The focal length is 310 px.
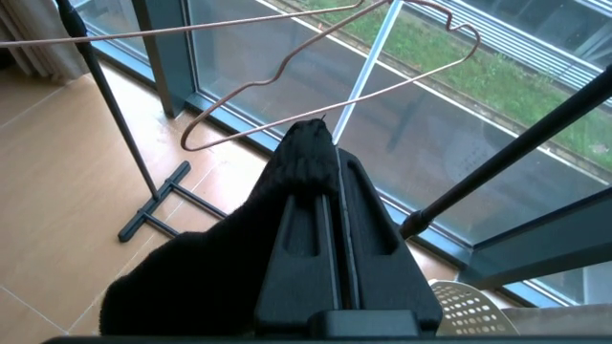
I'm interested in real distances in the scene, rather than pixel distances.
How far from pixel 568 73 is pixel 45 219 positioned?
1.72 metres

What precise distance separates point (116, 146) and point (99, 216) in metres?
0.33

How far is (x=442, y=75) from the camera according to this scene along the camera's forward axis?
35.10 inches

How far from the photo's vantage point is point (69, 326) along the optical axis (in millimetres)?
1023

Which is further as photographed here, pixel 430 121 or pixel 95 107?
pixel 95 107

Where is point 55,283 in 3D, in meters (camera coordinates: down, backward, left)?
(0.386, -1.076, 0.862)

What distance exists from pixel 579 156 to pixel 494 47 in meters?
0.40

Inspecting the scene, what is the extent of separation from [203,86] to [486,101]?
1.21m

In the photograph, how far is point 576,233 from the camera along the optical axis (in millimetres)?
890

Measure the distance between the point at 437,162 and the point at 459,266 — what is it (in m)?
0.55

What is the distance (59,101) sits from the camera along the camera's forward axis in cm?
144.2

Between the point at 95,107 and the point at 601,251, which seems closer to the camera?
the point at 601,251

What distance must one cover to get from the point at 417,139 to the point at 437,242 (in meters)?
0.55

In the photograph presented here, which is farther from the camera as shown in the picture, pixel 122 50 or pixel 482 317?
pixel 122 50

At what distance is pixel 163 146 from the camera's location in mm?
1410

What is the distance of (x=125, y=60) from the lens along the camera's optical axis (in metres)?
1.55

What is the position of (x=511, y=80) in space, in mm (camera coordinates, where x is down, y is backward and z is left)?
(-243, -806, -548)

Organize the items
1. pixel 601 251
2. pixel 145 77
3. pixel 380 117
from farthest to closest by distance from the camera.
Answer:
1. pixel 145 77
2. pixel 380 117
3. pixel 601 251

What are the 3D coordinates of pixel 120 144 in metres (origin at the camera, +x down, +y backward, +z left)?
(-0.127, -1.381, 0.813)

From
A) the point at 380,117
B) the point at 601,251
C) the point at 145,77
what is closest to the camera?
the point at 601,251

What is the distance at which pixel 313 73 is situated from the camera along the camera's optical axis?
3.670ft

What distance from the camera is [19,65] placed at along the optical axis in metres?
1.45

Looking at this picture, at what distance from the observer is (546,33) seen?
0.69 metres
